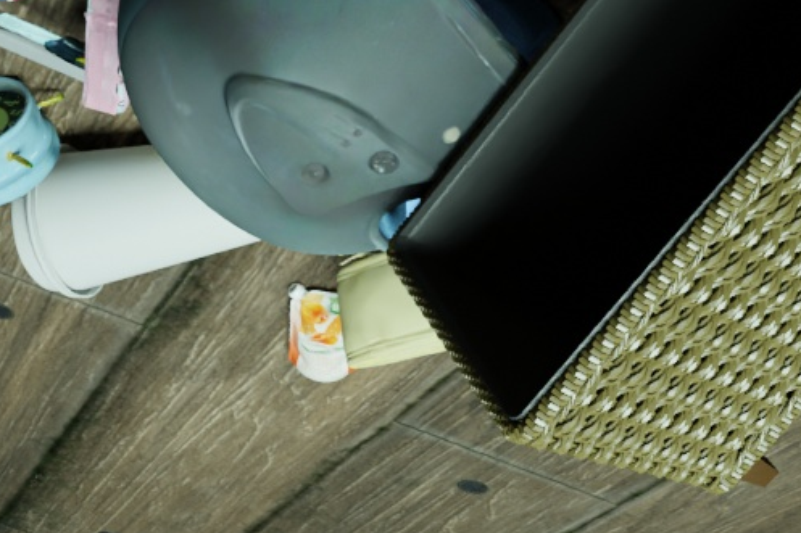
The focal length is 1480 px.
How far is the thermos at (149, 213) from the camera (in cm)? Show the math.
Opposite edges: (11, 207), (256, 241)
Real span across the line of sight: about 20.6 cm
Span in the image = sqrt((256 - 11)^2 + (241 - 207)^2) = 247 px
Distance from the camera = focal length * real span / span in the image = 1480 * 20.6 / 247 = 123.4 cm
